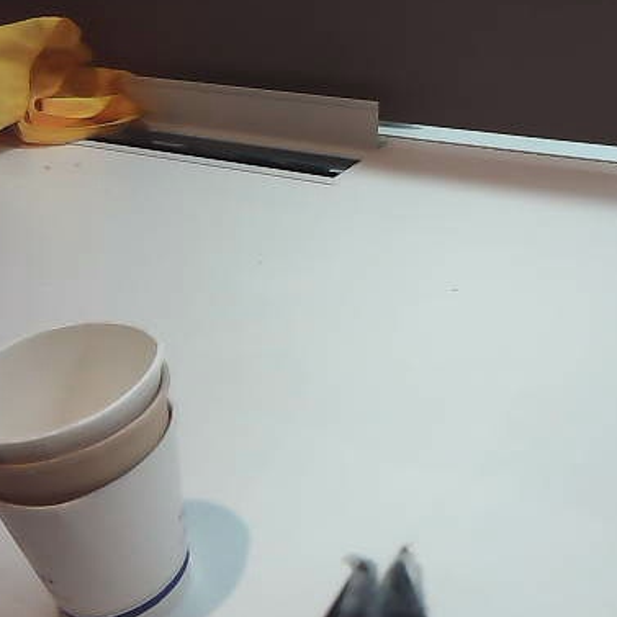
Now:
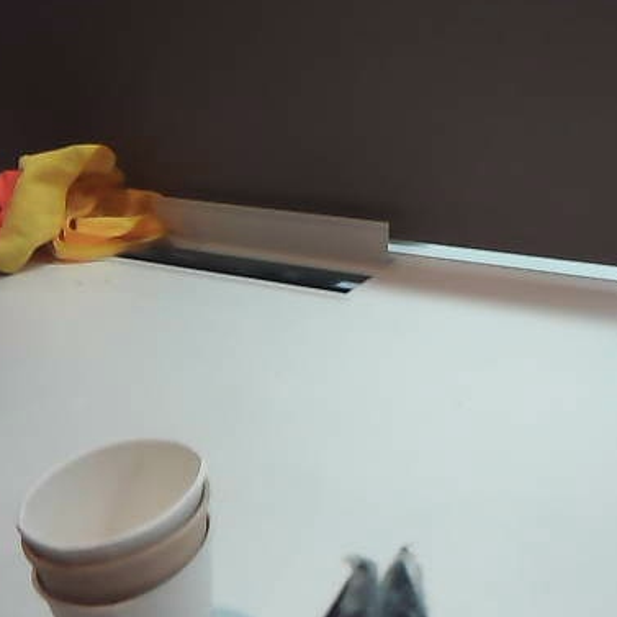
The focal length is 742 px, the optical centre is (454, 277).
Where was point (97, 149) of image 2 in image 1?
[59, 22]
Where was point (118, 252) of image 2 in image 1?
[89, 135]
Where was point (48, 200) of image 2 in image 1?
[9, 78]
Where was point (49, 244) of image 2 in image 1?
[14, 126]
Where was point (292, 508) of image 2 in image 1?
[275, 398]
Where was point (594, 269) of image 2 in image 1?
[600, 151]
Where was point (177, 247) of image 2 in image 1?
[152, 131]
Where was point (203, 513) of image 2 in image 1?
[163, 401]
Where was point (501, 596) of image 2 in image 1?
[500, 489]
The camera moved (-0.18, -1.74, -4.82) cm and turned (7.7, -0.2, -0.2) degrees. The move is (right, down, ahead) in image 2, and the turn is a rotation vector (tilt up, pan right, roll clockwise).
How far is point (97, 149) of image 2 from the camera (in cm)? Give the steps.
In image 1: (59, 22)
Lens distortion: small
With the camera's turn undone = (59, 22) rotated by (-7.7, 0.2, 0.2) degrees = (77, 128)
Shift in y = 128 - 149 = -21 px
Pixels from centre = 128 - 277 = -149 px
Depth = (focal length * move down - pixels from centre * move ahead) / shift = (742 * (-1.74) - (-149) * (-4.82)) / (-21) = (-1291.08 - 718.18) / (-21) = -2009.26 / (-21) = 95.7 cm
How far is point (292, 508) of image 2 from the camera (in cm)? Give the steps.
In image 1: (275, 398)
Lens distortion: small
With the camera's turn undone = (275, 398) rotated by (-7.7, 0.2, 0.2) degrees = (271, 503)
Shift in x = 271 - 292 = -21 px
Pixels from centre = 271 - 454 = -183 px
Depth = (focal length * move right - pixels from centre * move ahead) / shift = (742 * (-0.18) - (-183) * (-4.82)) / (-21) = (-133.56 - 882.06) / (-21) = -1015.62 / (-21) = 48.4 cm
